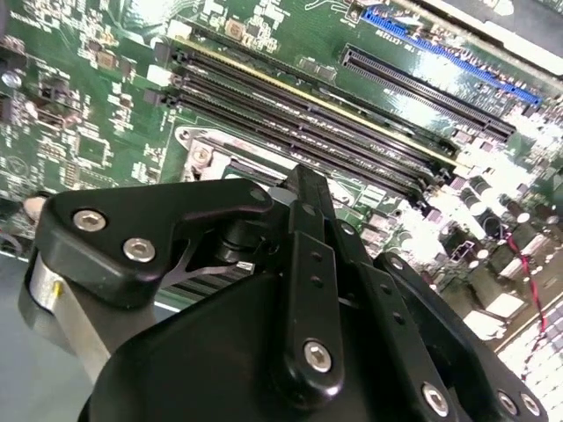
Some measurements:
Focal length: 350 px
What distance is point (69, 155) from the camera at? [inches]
about 7.6 inches
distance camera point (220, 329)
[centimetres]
about 7.0 centimetres
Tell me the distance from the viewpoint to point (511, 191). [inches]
about 7.5 inches
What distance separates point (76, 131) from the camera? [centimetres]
about 18.6 centimetres
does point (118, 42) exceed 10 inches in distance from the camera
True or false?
false
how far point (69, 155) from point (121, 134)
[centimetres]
about 3.5 centimetres
